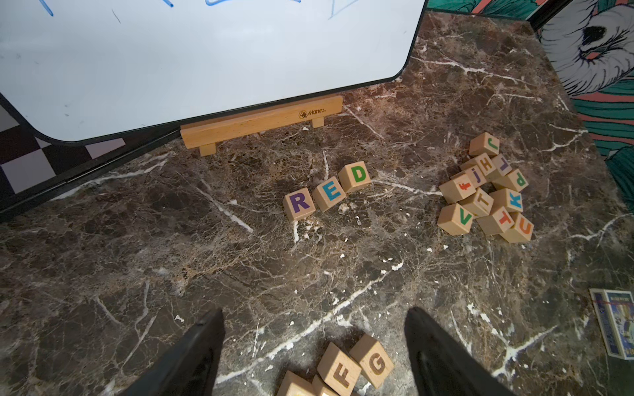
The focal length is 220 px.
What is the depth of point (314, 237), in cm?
28.5
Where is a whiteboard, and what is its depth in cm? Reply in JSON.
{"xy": [113, 66], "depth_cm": 18.3}
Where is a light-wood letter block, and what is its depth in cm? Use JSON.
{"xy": [368, 352], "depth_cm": 23.3}
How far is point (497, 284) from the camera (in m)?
0.328
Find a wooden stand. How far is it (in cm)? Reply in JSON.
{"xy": [203, 134], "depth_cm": 23.2}
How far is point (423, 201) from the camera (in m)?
0.340
